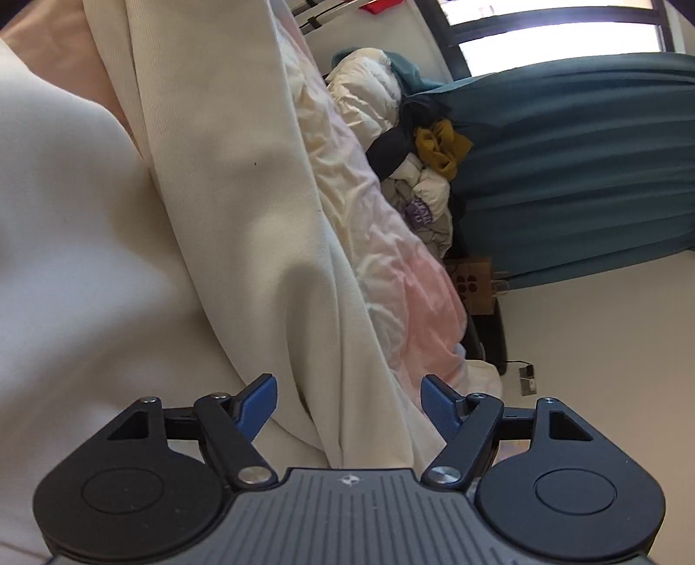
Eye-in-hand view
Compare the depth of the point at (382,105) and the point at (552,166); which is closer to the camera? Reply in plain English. The point at (382,105), I think.
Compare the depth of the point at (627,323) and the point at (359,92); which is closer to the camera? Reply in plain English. The point at (359,92), I think.
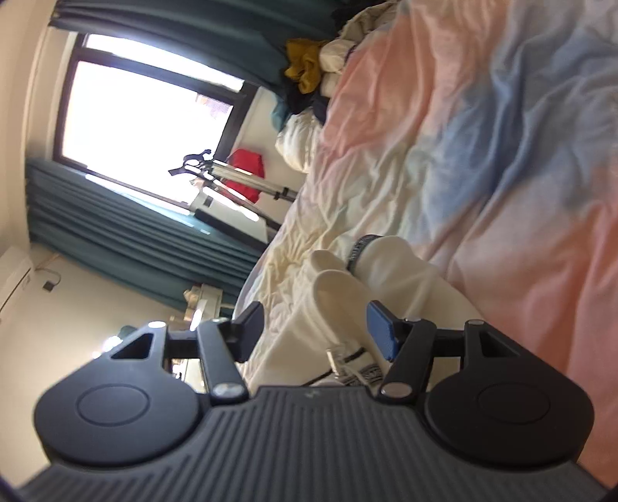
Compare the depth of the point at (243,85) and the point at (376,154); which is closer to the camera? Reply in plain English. The point at (376,154), I think.
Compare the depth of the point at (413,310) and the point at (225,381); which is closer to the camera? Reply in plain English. The point at (225,381), I think.
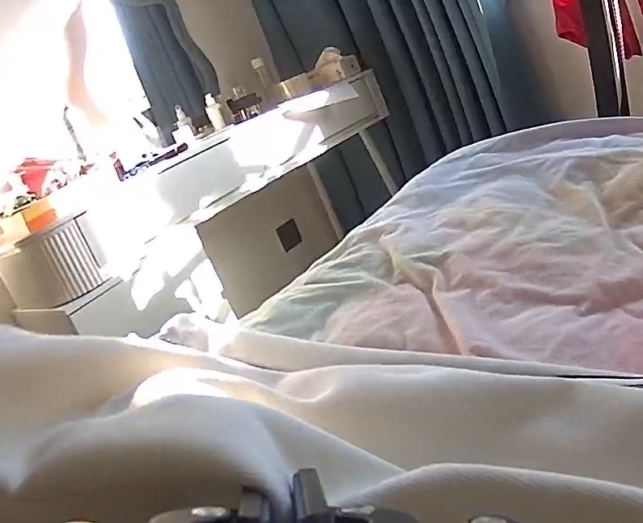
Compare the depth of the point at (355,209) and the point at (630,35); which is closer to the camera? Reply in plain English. The point at (630,35), I think.
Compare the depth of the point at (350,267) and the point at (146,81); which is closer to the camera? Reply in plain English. The point at (350,267), I think.
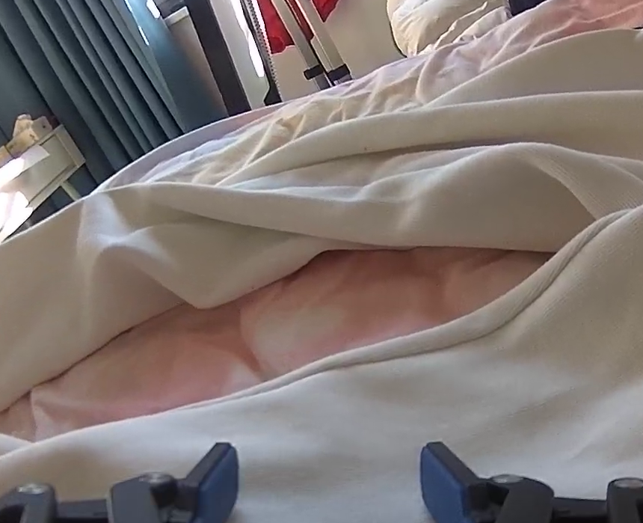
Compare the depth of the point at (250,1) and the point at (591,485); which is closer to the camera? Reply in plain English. The point at (591,485), I think.
